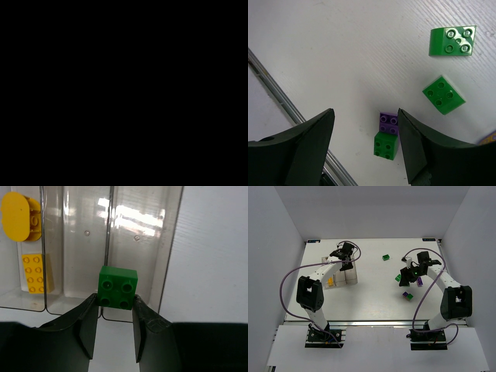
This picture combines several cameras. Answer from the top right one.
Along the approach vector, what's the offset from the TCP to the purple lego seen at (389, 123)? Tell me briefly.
32 mm or so.
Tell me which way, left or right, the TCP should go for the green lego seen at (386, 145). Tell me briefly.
Right!
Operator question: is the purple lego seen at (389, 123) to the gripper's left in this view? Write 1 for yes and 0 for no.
0
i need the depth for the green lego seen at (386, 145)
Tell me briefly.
It's 219 mm away.
